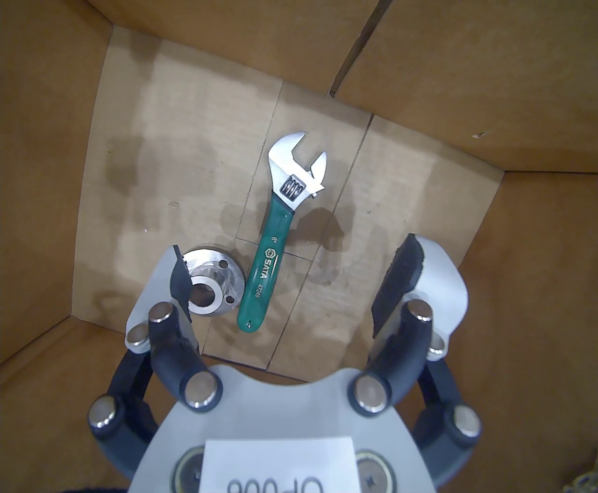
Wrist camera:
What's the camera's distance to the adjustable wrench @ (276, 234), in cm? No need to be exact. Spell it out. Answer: Sixteen centimetres
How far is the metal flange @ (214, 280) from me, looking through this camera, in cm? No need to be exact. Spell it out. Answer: Fifteen centimetres
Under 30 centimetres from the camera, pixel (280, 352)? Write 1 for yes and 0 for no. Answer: 1
